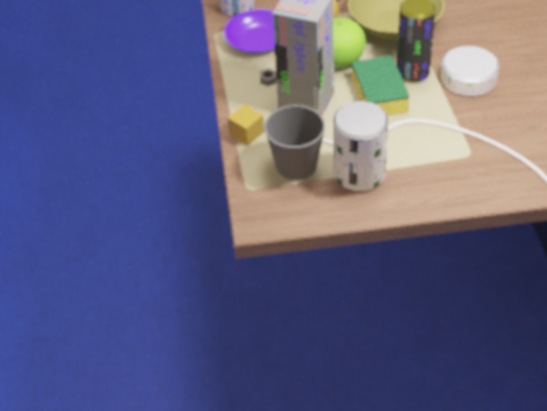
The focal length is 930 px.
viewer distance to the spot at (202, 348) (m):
2.09
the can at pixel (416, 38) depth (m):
1.39
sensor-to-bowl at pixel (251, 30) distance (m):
1.56
